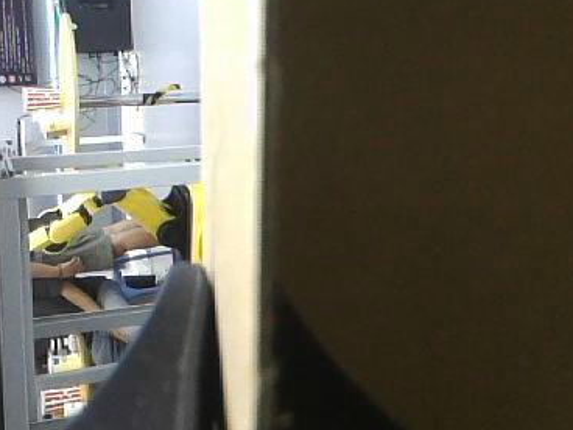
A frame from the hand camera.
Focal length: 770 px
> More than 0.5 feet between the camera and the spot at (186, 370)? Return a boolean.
False
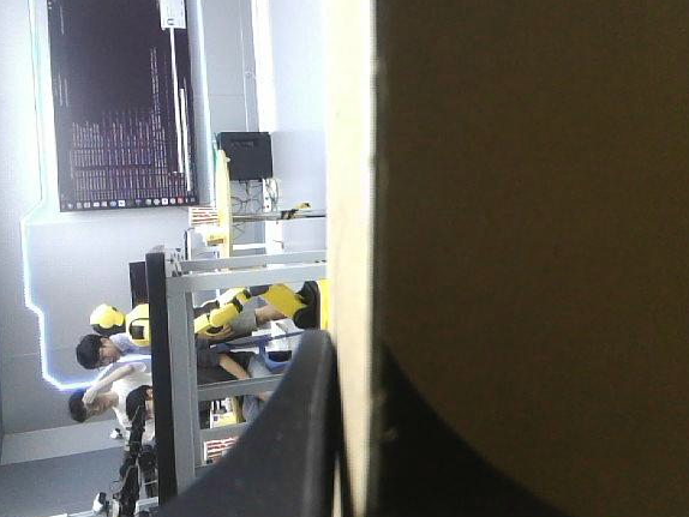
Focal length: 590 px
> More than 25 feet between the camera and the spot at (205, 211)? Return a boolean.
False
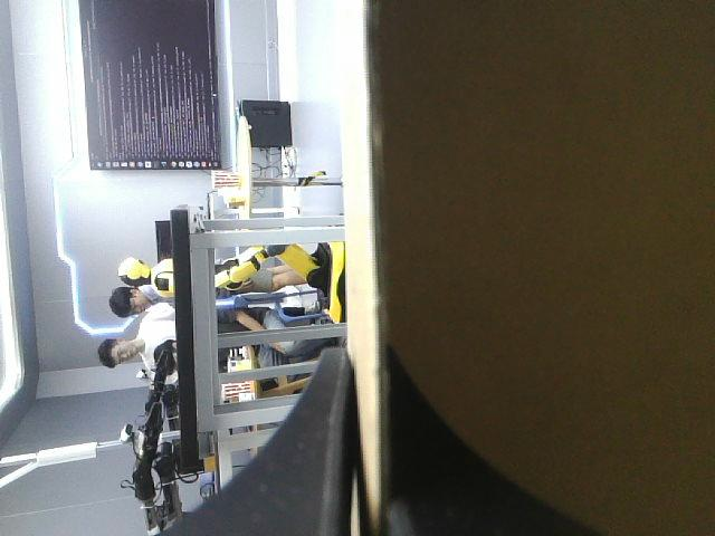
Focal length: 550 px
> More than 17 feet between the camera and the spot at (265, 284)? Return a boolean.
False
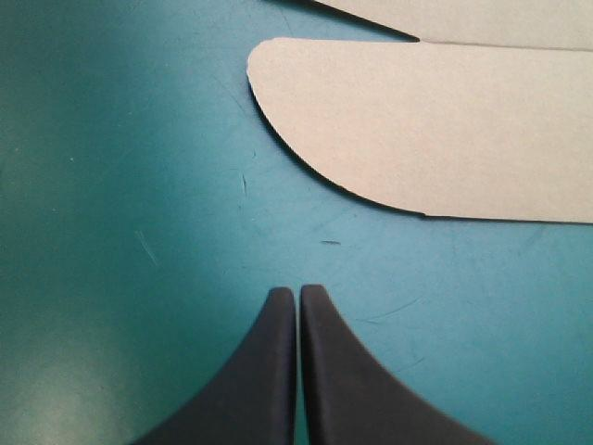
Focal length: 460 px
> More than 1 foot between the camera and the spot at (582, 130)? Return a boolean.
False
